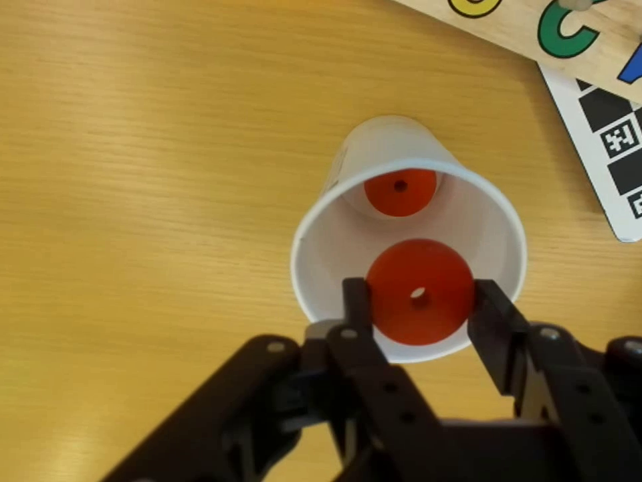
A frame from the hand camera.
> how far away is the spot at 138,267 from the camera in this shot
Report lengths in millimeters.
321 mm
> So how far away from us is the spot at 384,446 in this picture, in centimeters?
8.0 cm
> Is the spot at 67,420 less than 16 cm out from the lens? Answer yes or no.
no
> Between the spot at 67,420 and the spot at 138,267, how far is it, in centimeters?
17.7 cm
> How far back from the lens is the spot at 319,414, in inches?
4.7 in
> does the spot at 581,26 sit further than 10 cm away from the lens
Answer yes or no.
yes
